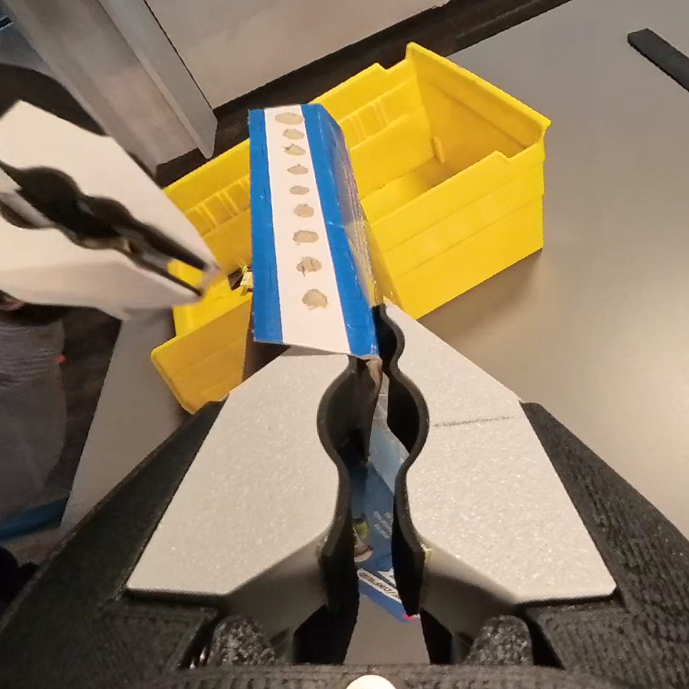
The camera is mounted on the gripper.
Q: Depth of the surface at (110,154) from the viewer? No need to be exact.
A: I'd estimate 0.19 meters.
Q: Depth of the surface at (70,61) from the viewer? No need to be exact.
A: I'd estimate 2.39 meters.
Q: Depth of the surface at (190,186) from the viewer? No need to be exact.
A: I'd estimate 0.47 meters.
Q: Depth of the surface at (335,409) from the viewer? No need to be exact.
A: I'd estimate 0.10 meters.
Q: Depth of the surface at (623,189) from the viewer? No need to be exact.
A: I'd estimate 0.38 meters.
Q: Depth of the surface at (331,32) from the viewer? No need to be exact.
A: I'd estimate 2.59 meters.
